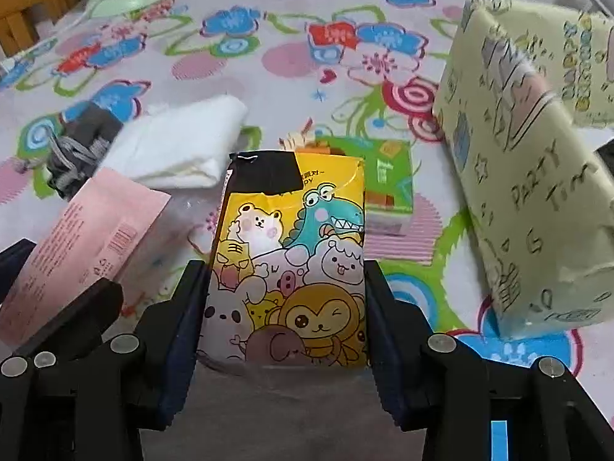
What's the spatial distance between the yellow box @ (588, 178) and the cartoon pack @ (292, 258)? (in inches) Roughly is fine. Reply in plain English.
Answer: Close to 4 inches.
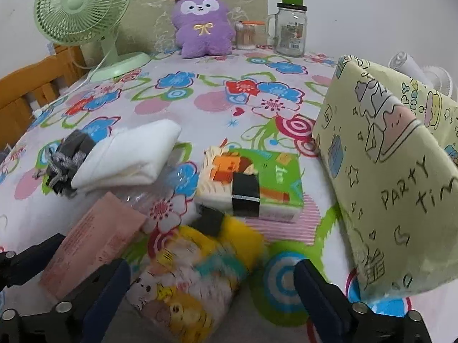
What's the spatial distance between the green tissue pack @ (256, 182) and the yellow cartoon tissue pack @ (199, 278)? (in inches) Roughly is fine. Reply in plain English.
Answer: Close to 3 inches.
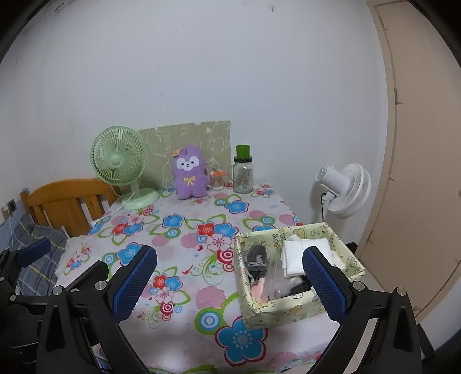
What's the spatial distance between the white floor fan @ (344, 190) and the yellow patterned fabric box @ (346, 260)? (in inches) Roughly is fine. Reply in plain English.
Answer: Close to 23 inches.
